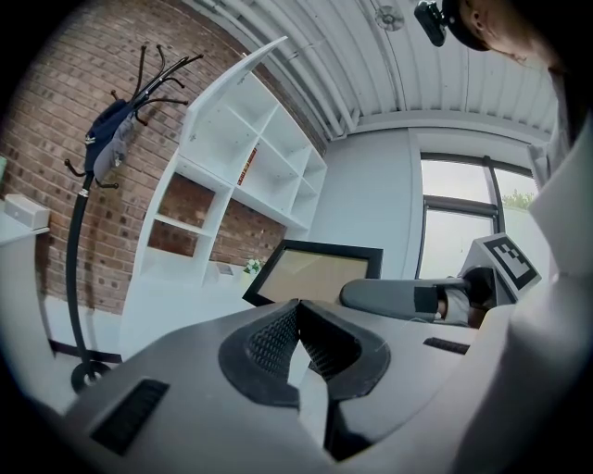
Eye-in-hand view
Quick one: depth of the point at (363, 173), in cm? 137.3 cm
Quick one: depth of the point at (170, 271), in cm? 51.9 cm
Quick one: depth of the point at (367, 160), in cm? 139.1 cm
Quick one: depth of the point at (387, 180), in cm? 120.7 cm
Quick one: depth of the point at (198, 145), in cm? 61.9 cm
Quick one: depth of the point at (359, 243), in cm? 119.9 cm
